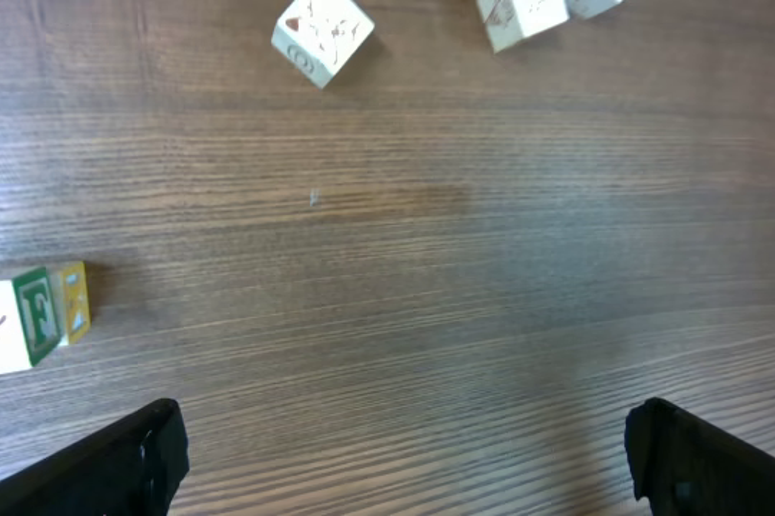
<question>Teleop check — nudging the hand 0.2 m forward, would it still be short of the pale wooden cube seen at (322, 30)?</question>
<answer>no</answer>
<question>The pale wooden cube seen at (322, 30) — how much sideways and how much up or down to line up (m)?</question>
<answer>left by 0.038 / up by 0.073</answer>
